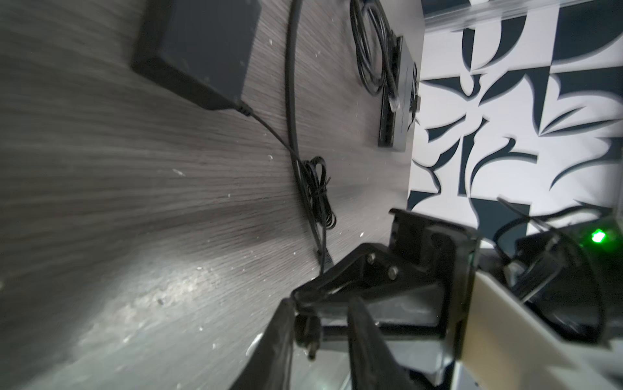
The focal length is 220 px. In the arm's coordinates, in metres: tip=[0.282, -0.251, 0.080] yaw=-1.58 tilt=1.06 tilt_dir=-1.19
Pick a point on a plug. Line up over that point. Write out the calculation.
Plug: pixel (308, 337)
Spot straight below the gripper: (219, 271)
Offset right in the picture ≈ -0.004 m
Offset up in the picture ≈ -0.009 m
Picture right, in the arm's axes = (cos(yaw), sin(yaw)) = (cos(-1.58), sin(-1.58)) = (-0.009, -1.000)
Picture up, in the arm's axes = (-sin(yaw), cos(yaw)) = (1.000, -0.009)
Move = offset right · picture right + offset up · picture up = -0.004 · (-0.009, -1.000) + (-0.009) · (1.000, -0.009) = (-0.009, 0.004) m
Target = tip + move = (0.282, -0.251) + (-0.009, 0.004) = (0.273, -0.247) m
Distance to move = √((-0.009)² + 0.004²) = 0.010 m
Lined up before moving (within 0.02 m)? 0.010 < 0.02, so yes
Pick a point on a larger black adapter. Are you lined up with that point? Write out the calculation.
Larger black adapter: pixel (202, 50)
Spot straight below the gripper: (219, 271)
Offset right in the picture ≈ -0.021 m
Offset up in the picture ≈ 0.101 m
Picture right, in the arm's axes = (cos(yaw), sin(yaw)) = (cos(-1.58), sin(-1.58)) = (-0.009, -1.000)
Picture up, in the arm's axes = (-sin(yaw), cos(yaw)) = (1.000, -0.009)
Move = offset right · picture right + offset up · picture up = -0.021 · (-0.009, -1.000) + 0.101 · (1.000, -0.009) = (0.101, 0.020) m
Target = tip + move = (0.282, -0.251) + (0.101, 0.020) = (0.383, -0.231) m
Distance to move = √(0.101² + 0.020²) = 0.103 m
Lined up (within 0.02 m)? 0.103 ≥ 0.02, so no
